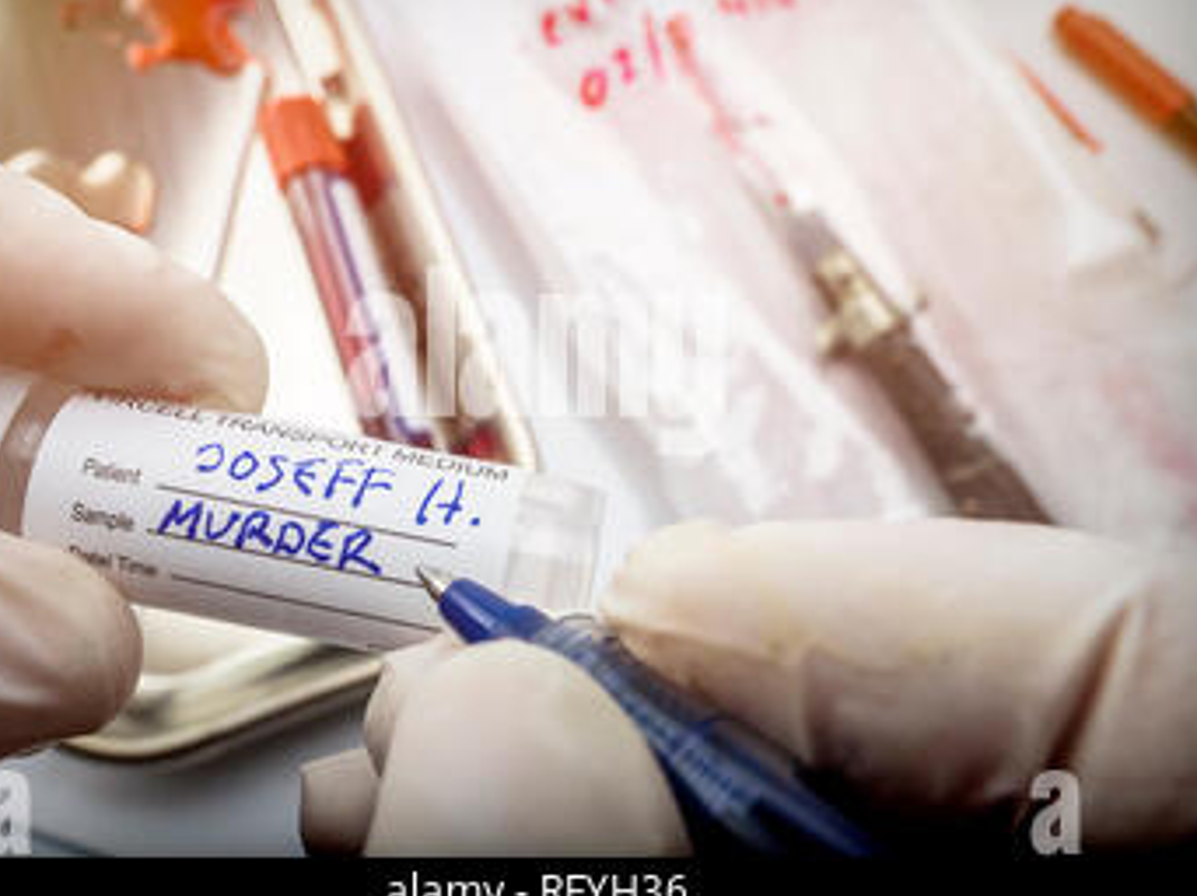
**Work out how far the blue ballpoint pen is from the camera's viewpoint. I need it in mm. Roughly is fine. Number only.**
117

